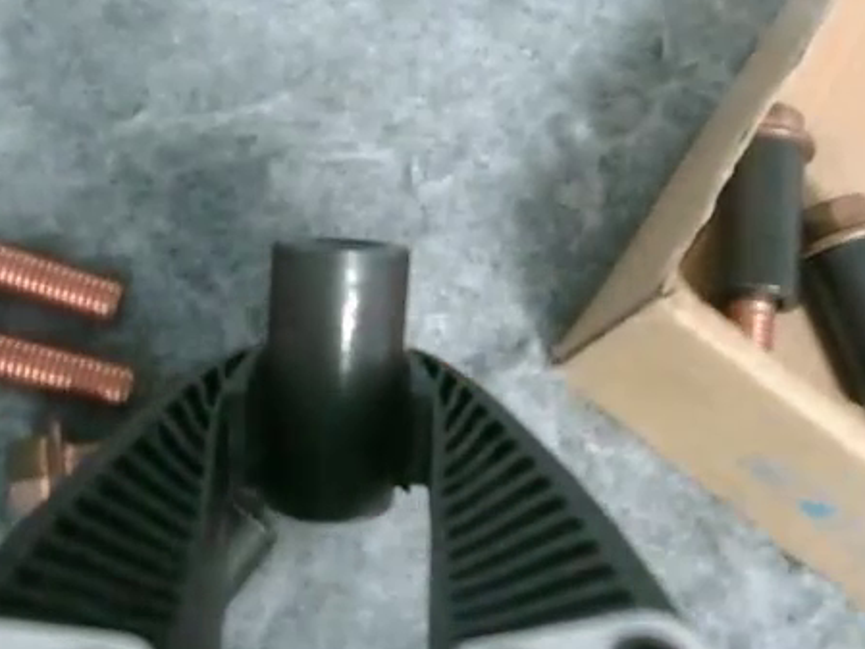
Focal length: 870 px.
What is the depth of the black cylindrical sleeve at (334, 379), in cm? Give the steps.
Real size ~ 2.2 cm
Edges: (253, 379), (409, 379)
Apparent size = 409 - 253 = 156 px
Depth = focal length * real size / apparent size = 870 * 2.2 / 156 = 12.3 cm
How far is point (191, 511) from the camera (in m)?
0.094
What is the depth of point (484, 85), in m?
0.195
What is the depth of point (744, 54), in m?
0.208
